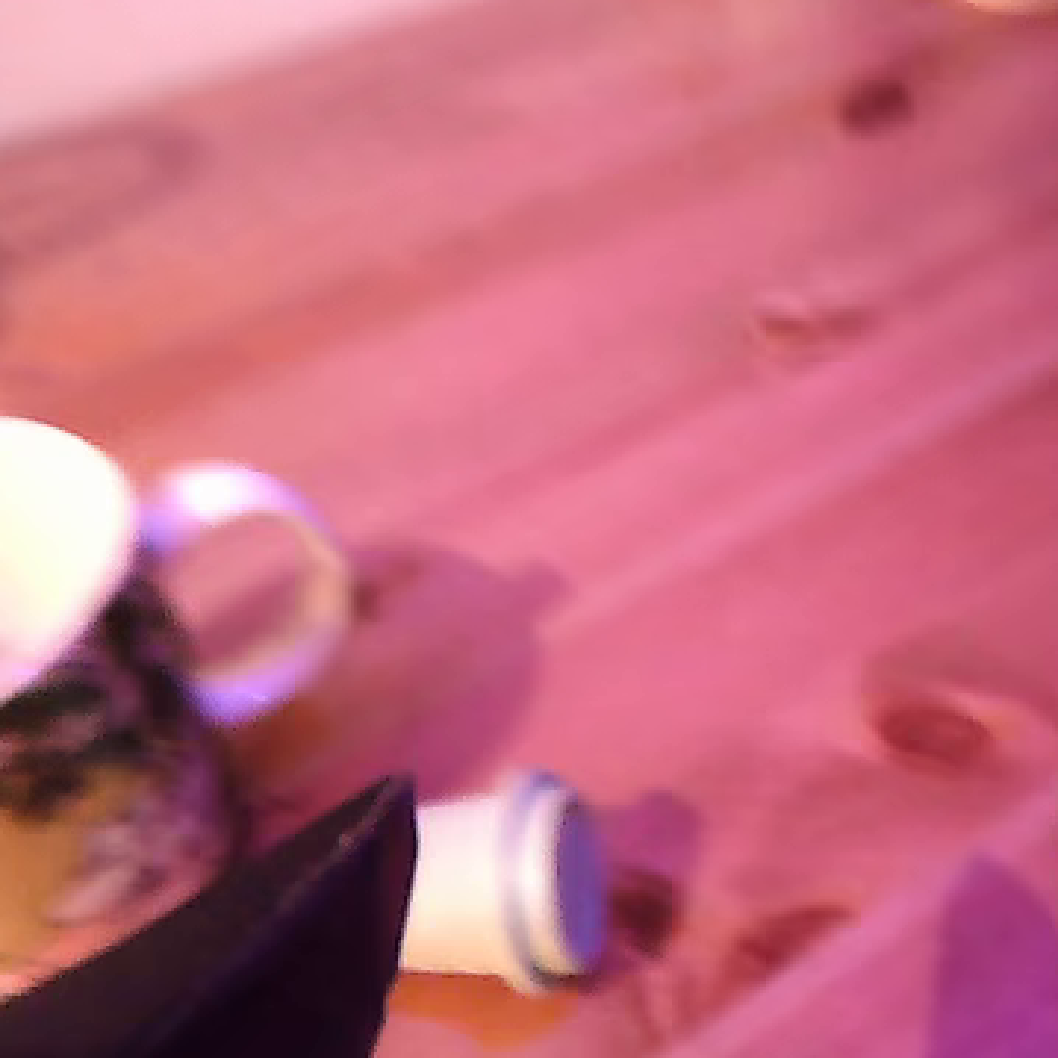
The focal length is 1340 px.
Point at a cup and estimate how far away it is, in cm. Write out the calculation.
Pixel: (511, 870)
Edge pixels: (499, 977), (523, 772)
Span in pixels = √((523 − 499)² + (977 − 772)²) = 206 px
Actual span ≈ 3.3 cm
Depth = focal length × actual span / span in pixels = 1340 × 3.3 / 206 = 21.5 cm
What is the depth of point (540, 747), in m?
0.274
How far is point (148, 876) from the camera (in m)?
0.228
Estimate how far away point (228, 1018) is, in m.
0.095
